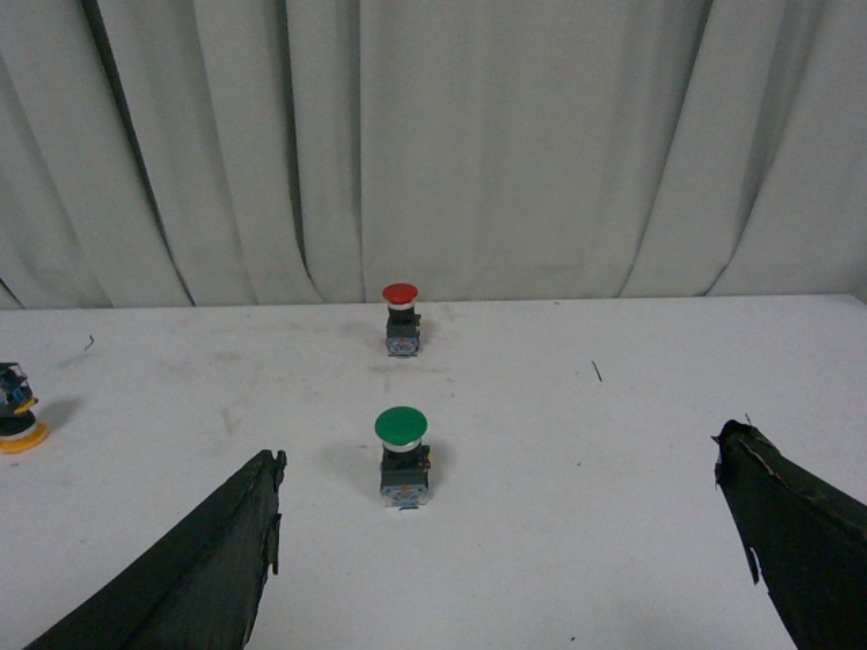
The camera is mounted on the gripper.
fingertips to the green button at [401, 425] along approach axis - 23.1 cm
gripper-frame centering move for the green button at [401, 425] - 3.3 cm to the left, then 18.7 cm down
